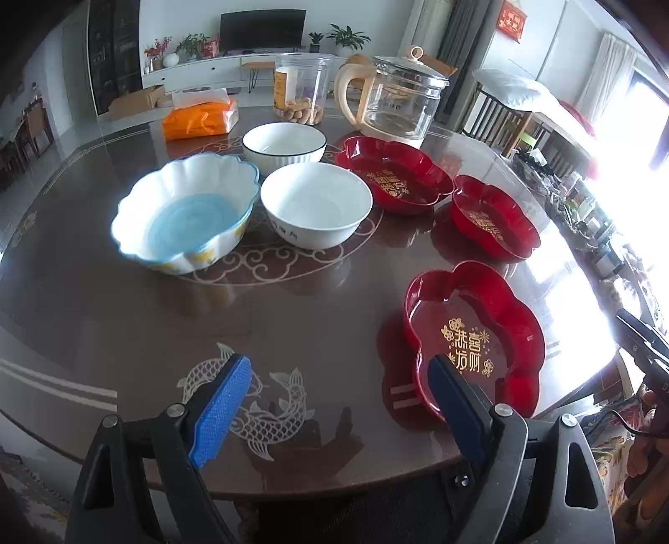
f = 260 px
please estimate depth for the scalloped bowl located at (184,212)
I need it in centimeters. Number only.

26.4

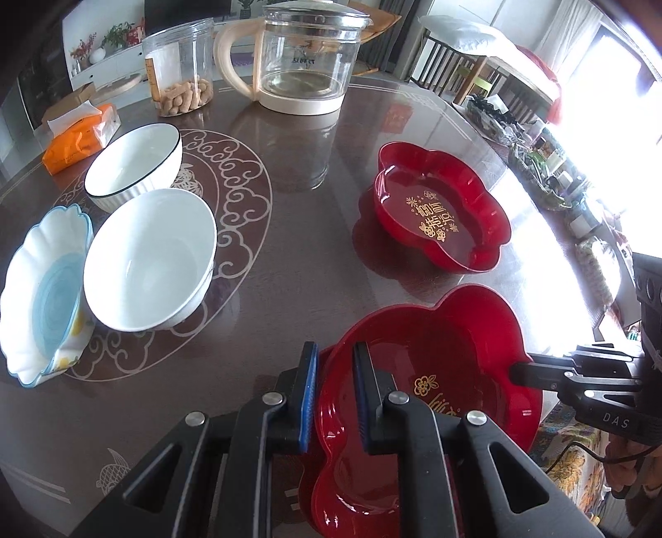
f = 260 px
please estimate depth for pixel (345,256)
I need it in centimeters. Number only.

22.7

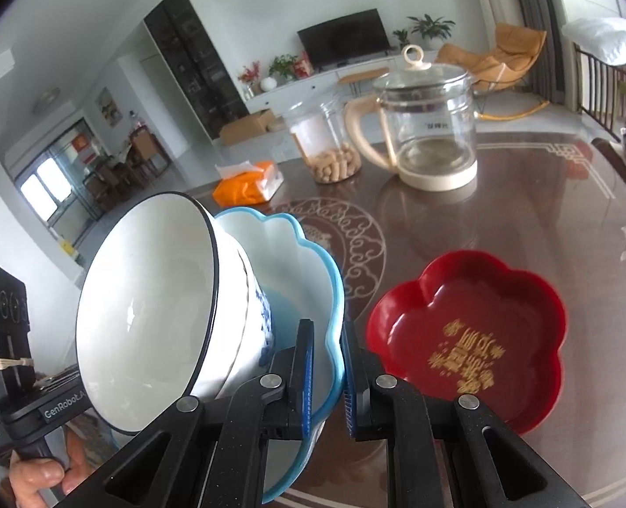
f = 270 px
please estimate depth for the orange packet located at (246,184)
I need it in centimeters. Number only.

55.1

